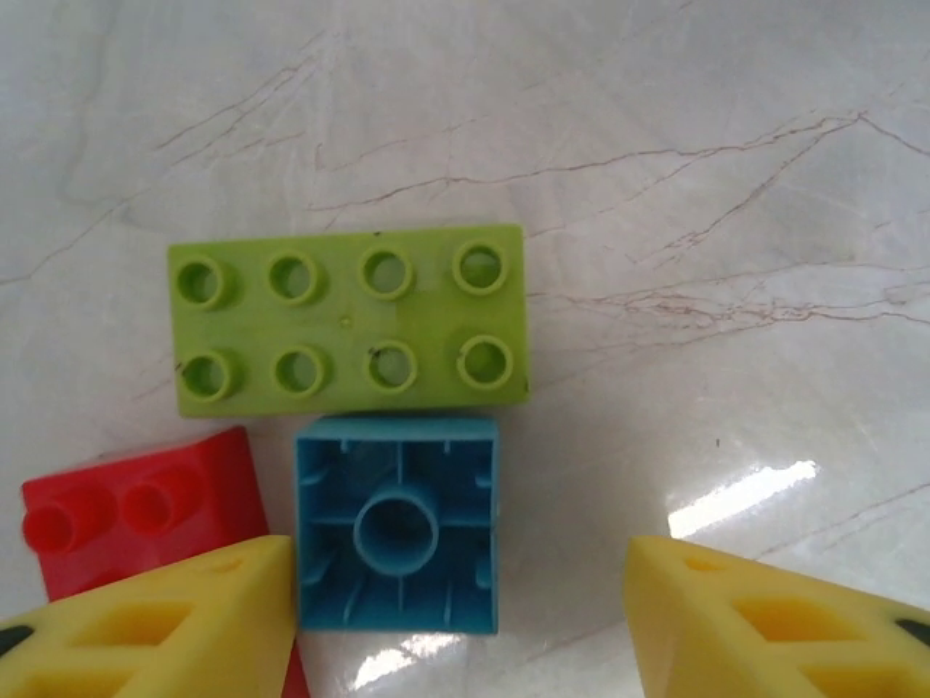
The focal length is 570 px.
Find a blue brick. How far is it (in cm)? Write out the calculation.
Pixel: (395, 490)
Edge pixels: (298, 525), (494, 525)
Apparent size = 494 - 298 = 196 px
Physical size: about 3.1 cm
Distance from the camera = focal length * physical size / apparent size = 570 * 3.1 / 196 = 9.0 cm
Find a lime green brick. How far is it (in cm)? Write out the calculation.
Pixel: (401, 319)
Edge pixels: (173, 331), (524, 313)
Apparent size = sqrt((524 - 173)^2 + (331 - 313)^2) = 351 px
Physical size: about 6.2 cm
Distance from the camera = focal length * physical size / apparent size = 570 * 6.2 / 351 = 10.1 cm
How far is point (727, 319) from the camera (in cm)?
10.8
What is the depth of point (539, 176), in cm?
10.8
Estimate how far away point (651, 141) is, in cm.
10.7
